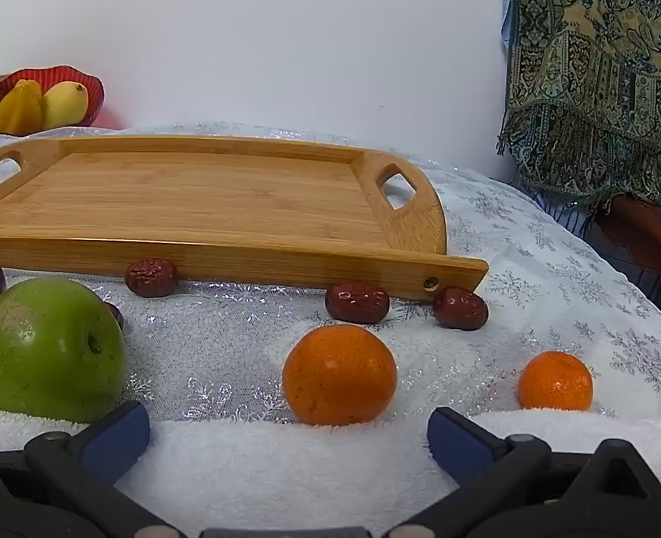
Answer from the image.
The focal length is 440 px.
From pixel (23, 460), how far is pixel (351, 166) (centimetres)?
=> 41.1 cm
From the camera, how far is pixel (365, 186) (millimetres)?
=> 378 mm
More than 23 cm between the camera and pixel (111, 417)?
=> no
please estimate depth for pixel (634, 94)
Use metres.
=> 0.627 m
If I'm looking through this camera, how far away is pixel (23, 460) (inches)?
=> 2.7 in
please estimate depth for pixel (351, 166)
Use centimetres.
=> 44.2 cm
